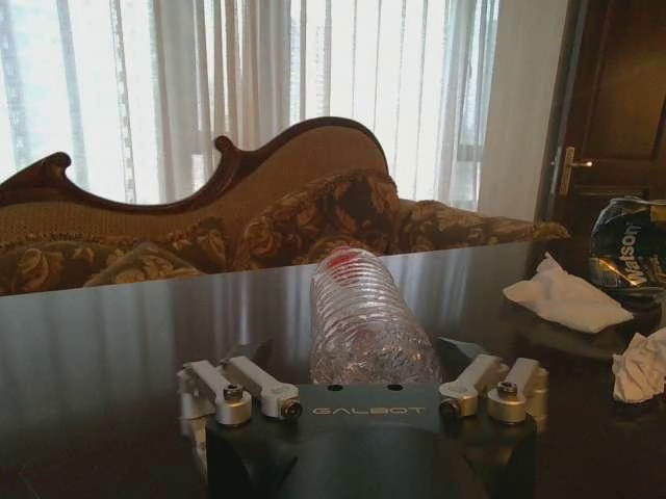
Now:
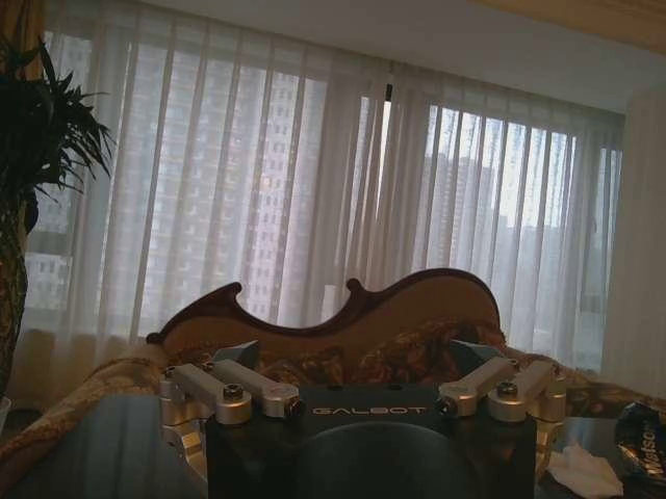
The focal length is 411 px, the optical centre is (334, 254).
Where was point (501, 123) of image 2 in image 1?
out of view
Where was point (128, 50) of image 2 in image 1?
out of view
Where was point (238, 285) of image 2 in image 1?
[65, 156]
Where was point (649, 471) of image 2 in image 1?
[631, 283]
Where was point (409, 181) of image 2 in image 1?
[275, 15]
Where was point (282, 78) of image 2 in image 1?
out of view
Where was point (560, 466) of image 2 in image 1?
[539, 297]
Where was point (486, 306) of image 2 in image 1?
[374, 154]
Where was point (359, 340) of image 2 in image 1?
[239, 208]
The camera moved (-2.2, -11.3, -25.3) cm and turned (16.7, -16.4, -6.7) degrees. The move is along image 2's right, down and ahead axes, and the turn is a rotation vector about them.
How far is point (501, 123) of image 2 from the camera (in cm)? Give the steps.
In image 1: out of view, so can't triangulate
Depth by eye ≈ 281.9 cm
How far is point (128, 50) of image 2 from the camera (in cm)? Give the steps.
In image 1: out of view, so can't triangulate
Depth by eye ≈ 230.0 cm
